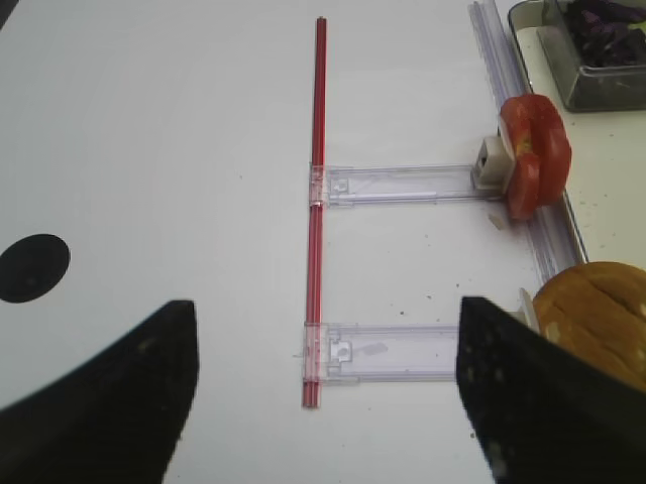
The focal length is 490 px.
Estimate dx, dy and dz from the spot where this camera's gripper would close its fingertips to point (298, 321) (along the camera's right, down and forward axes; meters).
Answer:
(-0.019, 0.044, 0.227)

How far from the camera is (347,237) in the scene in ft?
1.254

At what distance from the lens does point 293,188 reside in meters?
0.413

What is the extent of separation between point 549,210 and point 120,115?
38.9cm

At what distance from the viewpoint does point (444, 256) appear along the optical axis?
36.7 centimetres

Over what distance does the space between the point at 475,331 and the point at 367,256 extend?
26.6cm

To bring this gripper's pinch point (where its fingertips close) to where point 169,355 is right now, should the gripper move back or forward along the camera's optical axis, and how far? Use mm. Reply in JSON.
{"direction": "back", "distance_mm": 20}

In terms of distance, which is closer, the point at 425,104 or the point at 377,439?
the point at 377,439

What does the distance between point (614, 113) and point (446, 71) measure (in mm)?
149

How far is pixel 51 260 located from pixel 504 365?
1.264 feet

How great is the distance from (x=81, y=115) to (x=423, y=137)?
0.324m

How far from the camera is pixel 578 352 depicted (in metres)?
0.286

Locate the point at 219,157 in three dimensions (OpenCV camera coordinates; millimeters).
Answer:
(-92, -54, 437)

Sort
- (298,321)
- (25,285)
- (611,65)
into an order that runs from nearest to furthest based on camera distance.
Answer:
1. (298,321)
2. (25,285)
3. (611,65)

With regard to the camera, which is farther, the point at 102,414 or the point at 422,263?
the point at 422,263

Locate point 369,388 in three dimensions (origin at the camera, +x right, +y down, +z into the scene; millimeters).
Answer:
(29, 109, 319)

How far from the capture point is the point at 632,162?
39.9 cm

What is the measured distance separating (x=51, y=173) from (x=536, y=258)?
0.407 metres

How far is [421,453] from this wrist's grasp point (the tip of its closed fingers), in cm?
21.6

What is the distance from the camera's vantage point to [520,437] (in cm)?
8.8

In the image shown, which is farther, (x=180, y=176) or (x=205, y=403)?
(x=180, y=176)

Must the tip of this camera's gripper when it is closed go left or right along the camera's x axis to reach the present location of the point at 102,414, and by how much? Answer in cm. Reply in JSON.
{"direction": "left", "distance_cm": 3.4}

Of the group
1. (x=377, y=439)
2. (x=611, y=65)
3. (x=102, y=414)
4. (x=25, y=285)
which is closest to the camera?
(x=102, y=414)

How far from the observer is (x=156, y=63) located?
0.514 meters

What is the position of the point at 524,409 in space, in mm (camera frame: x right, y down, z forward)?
(34, 33, 86)

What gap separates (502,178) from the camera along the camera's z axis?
0.372 metres

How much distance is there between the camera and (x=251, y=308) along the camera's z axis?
1.168ft
